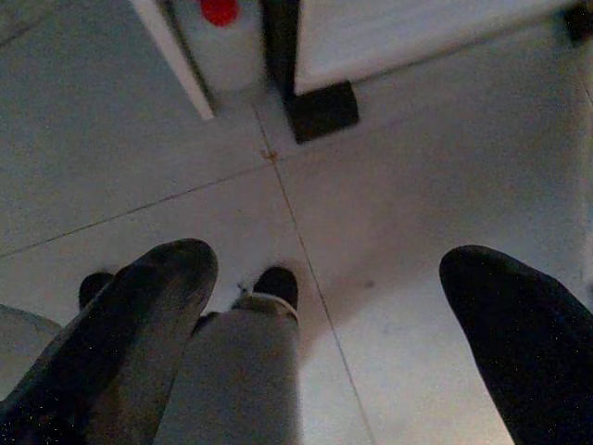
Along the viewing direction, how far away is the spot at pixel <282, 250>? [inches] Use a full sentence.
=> From where the picture was taken, the spot at pixel <282, 250> is about 23.1 inches away.
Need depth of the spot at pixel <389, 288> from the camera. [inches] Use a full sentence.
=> The estimated depth of the spot at pixel <389, 288> from the camera is 23.4 inches.
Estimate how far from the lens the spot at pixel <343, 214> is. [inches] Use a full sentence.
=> In this image, the depth of the spot at pixel <343, 214> is roughly 23.4 inches.
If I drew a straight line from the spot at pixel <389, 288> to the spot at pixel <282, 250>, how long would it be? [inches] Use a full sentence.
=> From the spot at pixel <389, 288> to the spot at pixel <282, 250> it is 7.1 inches.
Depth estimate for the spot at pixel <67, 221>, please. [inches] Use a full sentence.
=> Relative to the camera, the spot at pixel <67, 221> sits at a depth of 22.8 inches.
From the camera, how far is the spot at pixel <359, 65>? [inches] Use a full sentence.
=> Along the camera's viewing axis, the spot at pixel <359, 65> is 22.2 inches out.
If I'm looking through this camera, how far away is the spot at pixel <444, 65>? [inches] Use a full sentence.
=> The spot at pixel <444, 65> lies at roughly 23.5 inches from the camera.
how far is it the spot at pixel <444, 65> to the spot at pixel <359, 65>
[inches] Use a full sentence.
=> Taking depth into account, the spot at pixel <444, 65> and the spot at pixel <359, 65> are 5.7 inches apart.
